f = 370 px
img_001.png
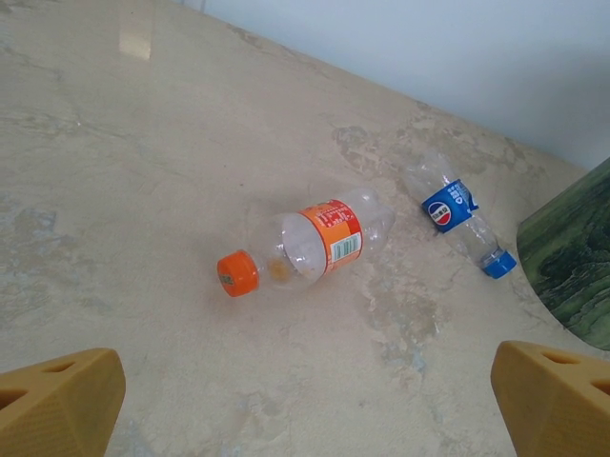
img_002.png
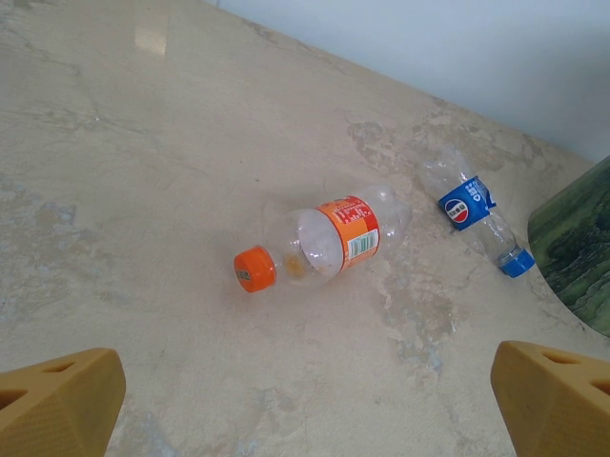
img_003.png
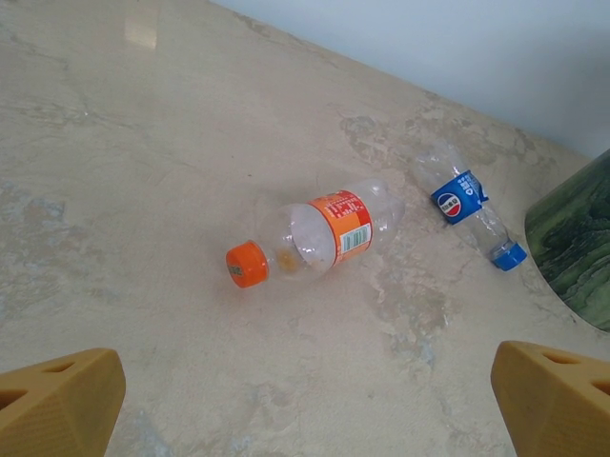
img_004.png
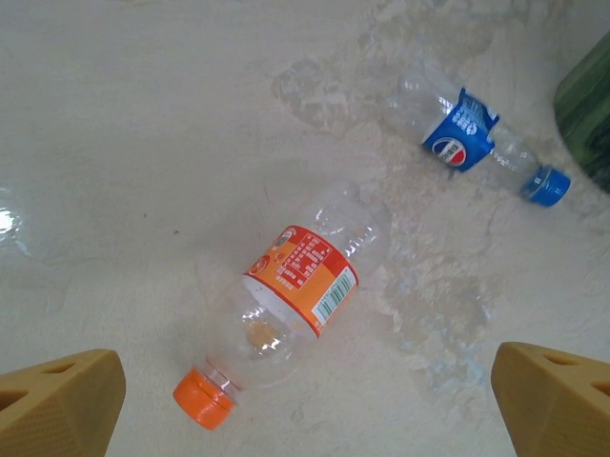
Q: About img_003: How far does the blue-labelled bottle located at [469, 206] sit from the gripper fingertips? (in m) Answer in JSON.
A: {"answer_m": 0.342}
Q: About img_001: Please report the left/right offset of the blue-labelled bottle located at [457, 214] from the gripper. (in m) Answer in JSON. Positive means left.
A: {"left_m": -0.162}
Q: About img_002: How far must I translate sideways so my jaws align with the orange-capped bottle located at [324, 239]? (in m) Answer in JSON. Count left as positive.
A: {"left_m": -0.015}
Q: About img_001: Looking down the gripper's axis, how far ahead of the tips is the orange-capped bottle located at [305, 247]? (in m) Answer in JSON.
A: {"answer_m": 0.175}
